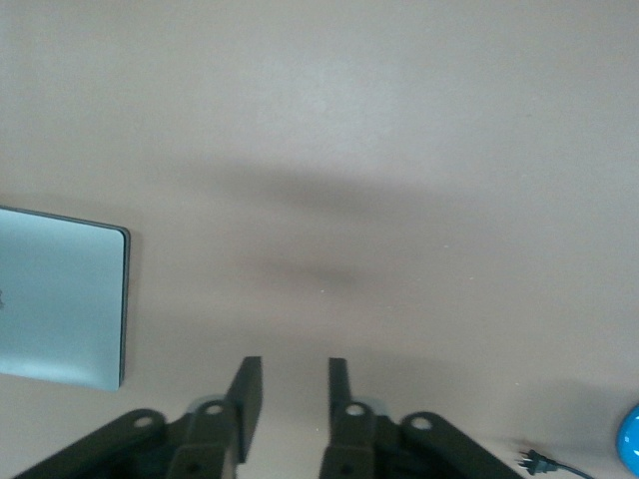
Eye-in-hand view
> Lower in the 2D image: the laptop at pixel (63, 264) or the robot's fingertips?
The robot's fingertips are lower in the 2D image.
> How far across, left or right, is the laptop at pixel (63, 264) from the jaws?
Something like 28.0 centimeters to the left.
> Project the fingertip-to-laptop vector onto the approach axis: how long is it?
Close to 27.5 centimeters.
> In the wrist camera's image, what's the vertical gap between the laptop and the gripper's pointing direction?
Nudge it 0.1 centimeters up.
